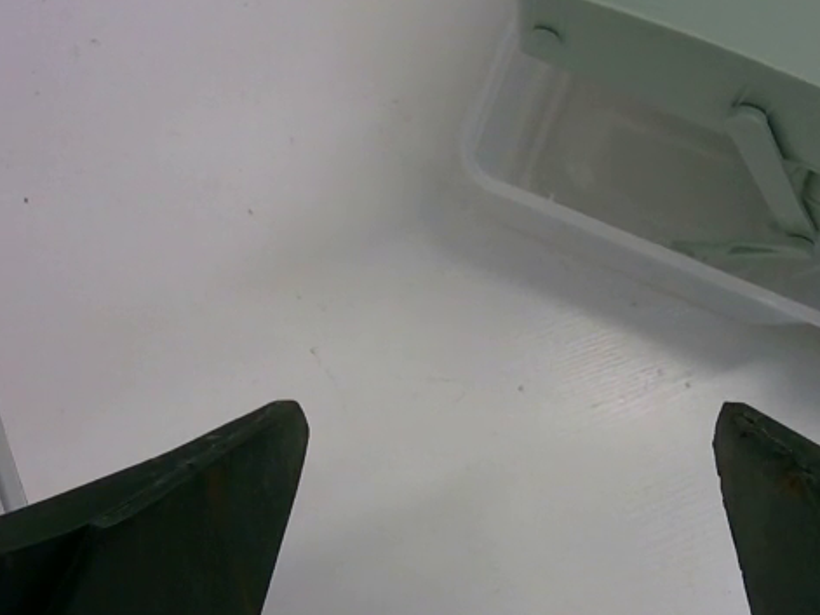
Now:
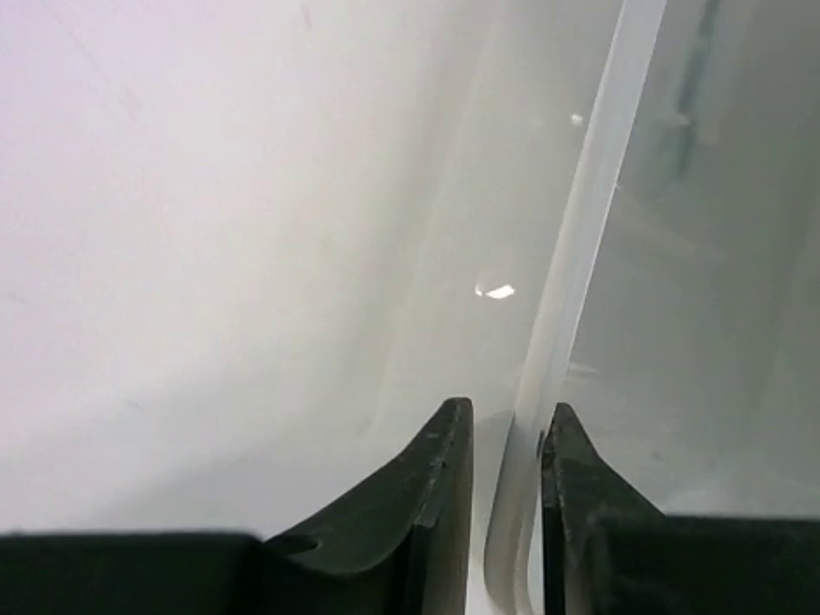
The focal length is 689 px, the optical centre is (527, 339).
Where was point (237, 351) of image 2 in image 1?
[326, 175]
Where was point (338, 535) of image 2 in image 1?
on the gripper
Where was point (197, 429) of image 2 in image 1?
[293, 232]
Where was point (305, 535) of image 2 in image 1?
on the gripper
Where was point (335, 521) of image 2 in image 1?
on the gripper
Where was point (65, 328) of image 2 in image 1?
[203, 153]
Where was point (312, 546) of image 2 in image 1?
on the gripper
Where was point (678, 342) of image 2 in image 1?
[669, 181]
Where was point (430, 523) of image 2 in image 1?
on the gripper
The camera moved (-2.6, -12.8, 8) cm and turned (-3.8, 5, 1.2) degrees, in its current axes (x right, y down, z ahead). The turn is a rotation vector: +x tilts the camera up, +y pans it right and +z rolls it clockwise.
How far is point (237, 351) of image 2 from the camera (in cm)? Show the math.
In image 1: (326, 175)
Lens distortion: small
With the camera's turn undone = (326, 175) rotated by (3.8, -5, -1.2) degrees = (250, 125)
Shift in y = 125 − 351 = -226 px
Pixels from centre = 125 − 339 = -214 px
Depth = (focal length × move down − pixels from centre × move ahead) / shift = (689 × (-12.8) − (-214) × 8) / (-226) = (-8819.2 − (-1712)) / (-226) = -7107.2 / (-226) = 31.4 cm
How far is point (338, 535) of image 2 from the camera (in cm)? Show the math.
In image 1: it moves with the camera, so can't triangulate
Estimated depth ≈ 7.8 cm
